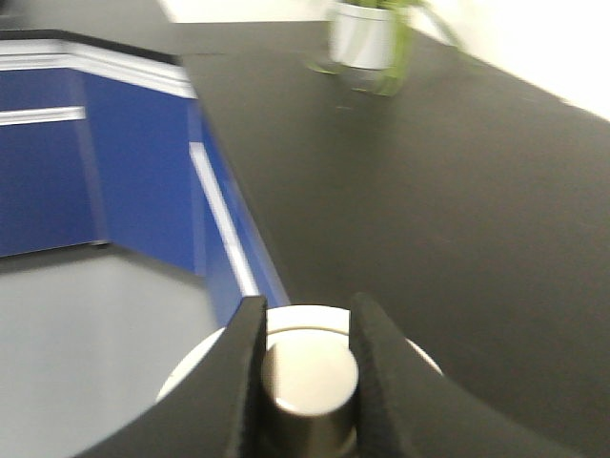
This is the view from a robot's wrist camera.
the spot at (257,307) distance from viewpoint:
113 millimetres
the spot at (46,87) distance from viewpoint:
1249 millimetres
shallower of the spot at (554,409) and the spot at (464,285):
the spot at (554,409)
distance from camera to the spot at (418,337):
427 millimetres
depth of the spot at (252,211):
581 millimetres
